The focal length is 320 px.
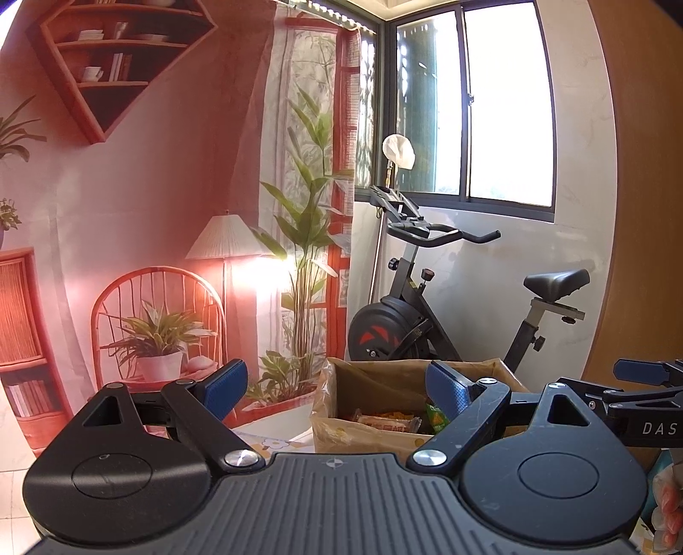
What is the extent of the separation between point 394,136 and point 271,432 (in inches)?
64.85

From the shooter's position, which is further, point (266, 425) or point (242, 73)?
point (266, 425)

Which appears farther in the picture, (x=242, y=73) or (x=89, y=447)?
(x=242, y=73)

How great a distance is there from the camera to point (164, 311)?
800mm

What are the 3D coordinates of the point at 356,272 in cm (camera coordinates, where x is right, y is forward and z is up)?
(11.3, 173.0, 10.1)

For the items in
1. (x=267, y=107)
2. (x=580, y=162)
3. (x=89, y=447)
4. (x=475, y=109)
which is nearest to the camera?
(x=89, y=447)

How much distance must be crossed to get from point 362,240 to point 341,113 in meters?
0.790

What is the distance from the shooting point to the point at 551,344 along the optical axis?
110.8 centimetres

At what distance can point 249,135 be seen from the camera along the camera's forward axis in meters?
0.834

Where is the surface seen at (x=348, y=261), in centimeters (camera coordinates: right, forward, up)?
(4.7, 122.4, 11.2)

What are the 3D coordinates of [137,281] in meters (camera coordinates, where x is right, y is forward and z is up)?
(-0.524, 0.732, 0.026)

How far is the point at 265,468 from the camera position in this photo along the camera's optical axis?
2.30 inches

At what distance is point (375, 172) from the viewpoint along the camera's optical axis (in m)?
1.891

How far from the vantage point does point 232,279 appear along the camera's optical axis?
3.026 feet

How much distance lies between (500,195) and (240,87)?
4.191 feet

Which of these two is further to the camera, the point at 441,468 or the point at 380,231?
the point at 380,231

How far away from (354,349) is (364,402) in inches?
46.98

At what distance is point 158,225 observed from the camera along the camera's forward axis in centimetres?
73.8

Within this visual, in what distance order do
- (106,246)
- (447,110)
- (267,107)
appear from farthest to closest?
1. (447,110)
2. (267,107)
3. (106,246)

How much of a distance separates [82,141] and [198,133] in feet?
1.077

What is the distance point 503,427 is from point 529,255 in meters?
1.338

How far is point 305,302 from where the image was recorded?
3.696 feet

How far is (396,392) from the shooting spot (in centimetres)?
50.4
